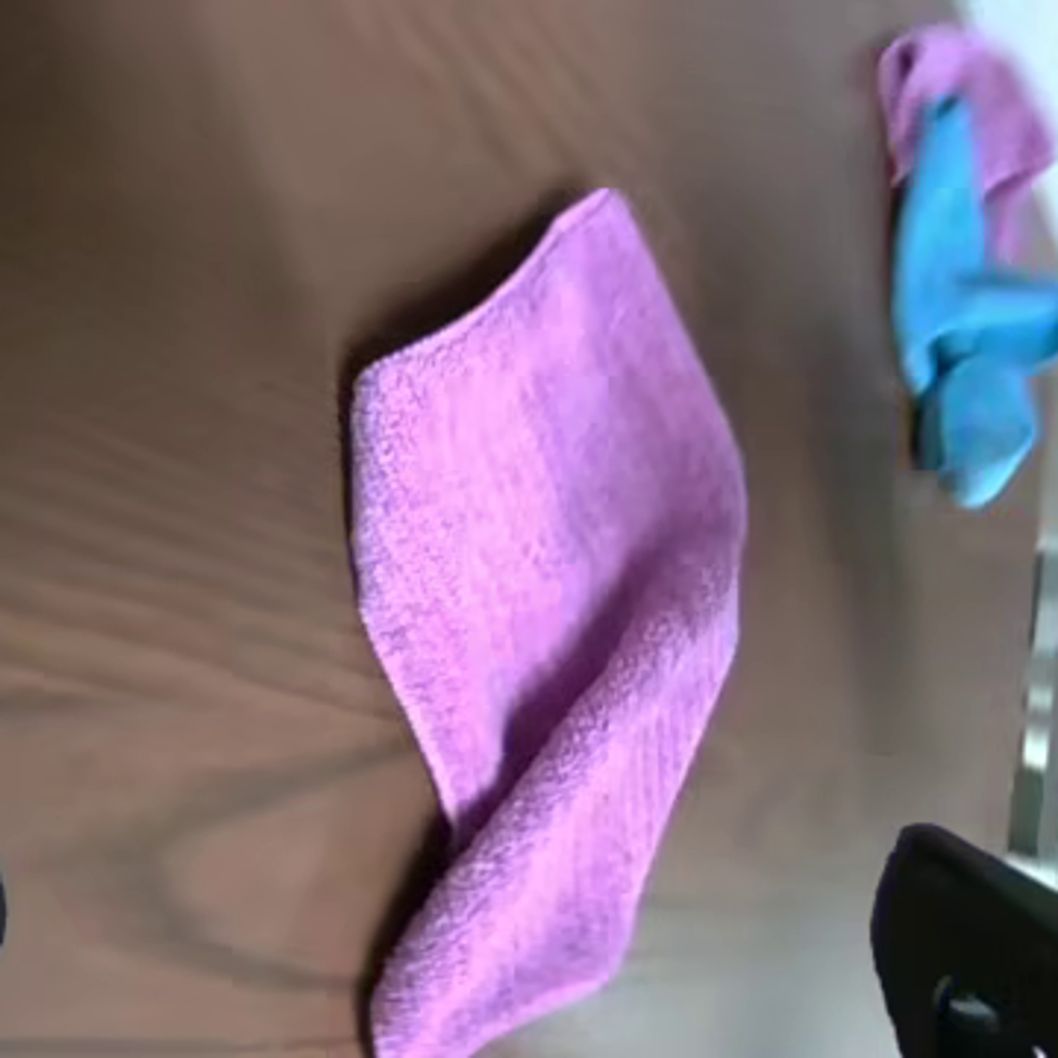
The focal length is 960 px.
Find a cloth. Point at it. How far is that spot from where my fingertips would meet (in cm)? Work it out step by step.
Where the fingertips would meet: pixel (418, 869), depth ~ 9.5 cm
Cloth: pixel (548, 456), depth ~ 30.2 cm
Forward = object depth - fingertip depth = 30.2 - 9.5 = 20.7 cm
Right of the fingertips ~ 3.9 cm
Down from the fingertips ~ -5.7 cm
Total distance = sqrt(forward**2 + right**2 + down**2) = sqrt(20.7**2 + 3.9**2 + (-5.7)**2) = 21.8 cm
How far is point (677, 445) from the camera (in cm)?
33.9
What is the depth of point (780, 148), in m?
0.447
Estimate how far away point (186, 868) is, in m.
0.226
